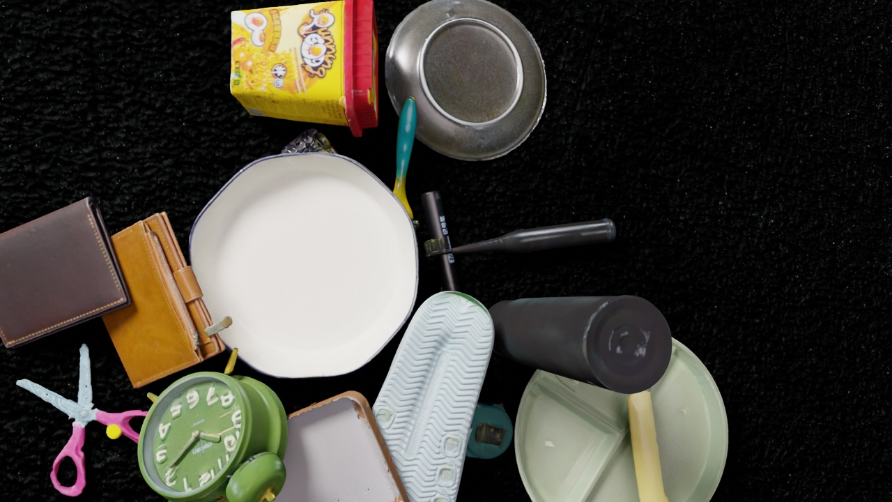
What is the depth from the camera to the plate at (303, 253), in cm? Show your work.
Edge pixels: (190, 264), (417, 264)
Physical size across the line of sight ≈ 20.8 cm
Size in the image = 417 - 190 = 227 px
Focal length ≈ 640 px
Distance from the camera = focal length · physical size / size in the image = 640 · 20.8 / 227 = 58.6 cm
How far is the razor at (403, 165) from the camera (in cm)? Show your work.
Edge pixels: (412, 97), (409, 216)
Physical size across the line of sight ≈ 11.9 cm
Size in the image = √((412 - 409)² + (216 - 97)²) = 119 px
Distance from the camera = focal length · physical size / size in the image = 640 · 11.9 / 119 = 64.0 cm
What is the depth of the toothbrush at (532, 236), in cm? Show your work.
Edge pixels: (425, 252), (615, 229)
Physical size across the line of sight ≈ 19.7 cm
Size in the image = √((615 - 425)² + (252 - 229)²) = 191 px
Distance from the camera = focal length · physical size / size in the image = 640 · 19.7 / 191 = 66.0 cm
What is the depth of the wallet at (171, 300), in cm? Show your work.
Edge pixels: (118, 232), (180, 371)
Physical size across the line of sight ≈ 13.1 cm
Size in the image = √((180 - 118)² + (371 - 232)²) = 152 px
Distance from the camera = focal length · physical size / size in the image = 640 · 13.1 / 152 = 55.2 cm
